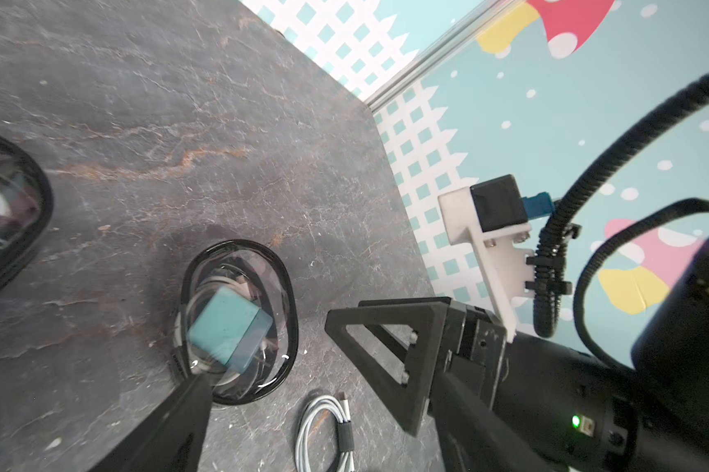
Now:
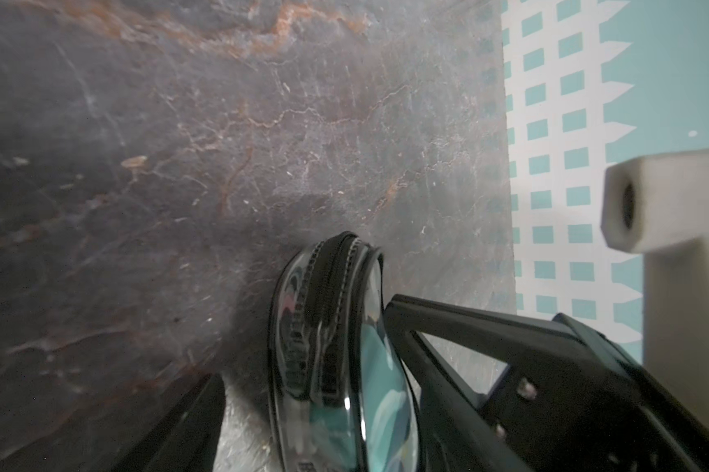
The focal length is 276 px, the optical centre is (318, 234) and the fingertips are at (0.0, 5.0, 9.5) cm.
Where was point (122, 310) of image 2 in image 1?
[95, 292]
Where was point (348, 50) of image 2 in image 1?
[232, 166]
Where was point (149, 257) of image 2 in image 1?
[110, 269]
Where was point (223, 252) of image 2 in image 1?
[151, 269]
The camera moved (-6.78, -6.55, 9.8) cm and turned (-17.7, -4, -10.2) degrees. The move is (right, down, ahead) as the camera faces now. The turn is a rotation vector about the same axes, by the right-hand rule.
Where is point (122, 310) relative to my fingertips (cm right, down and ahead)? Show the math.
In image 1: (95, 292)
Lens distortion: small
Without the rotation = (95, 292) rotated by (17.7, 4, 10.2) degrees = (125, 169)
Shift in y = 169 - 310 = -141 px
Pixels from centre = 169 - 234 = -65 px
Depth = (focal length · move down - pixels from centre · move ahead) / shift = (276 · (-6.55) - (-65) · 9.8) / (-141) = (-1807.8 - (-637)) / (-141) = -1170.8 / (-141) = 8.3 cm
Right of the camera = (x - centre x) · depth / focal length = (122 - 318) · 8.3 / 276 = -5.9 cm
Down from the camera = (y - centre y) · depth / focal length = (310 - 234) · 8.3 / 276 = 2.3 cm
From the fingertips = (right, down, depth) - fingertips = (-5.9, 2.3, 8.3) - (0.0, 5.0, 9.5) = (-5.9, -2.7, -1.2) cm
Between the fingers? no
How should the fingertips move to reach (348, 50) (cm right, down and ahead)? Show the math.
In image 1: (232, 166)
Lens distortion: small
Without the rotation = (232, 166) rotated by (17.7, 4, 10.2) degrees = (265, 52)
Shift in x = 265 - 348 = -83 px
Pixels from centre = 265 - 318 = -53 px
Depth = (focal length · move right - pixels from centre · move ahead) / shift = (276 · (-6.78) - (-53) · 9.8) / (-83) = (-1871.28 - (-519.4)) / (-83) = -1351.88 / (-83) = 16.3 cm
Right of the camera ≈ 1.8 cm
Down from the camera ≈ -10.2 cm
From the fingertips = (right, down, depth) - fingertips = (1.8, -10.2, 16.3) - (0.0, 5.0, 9.5) = (1.8, -15.2, 6.8) cm
Between the fingers? no
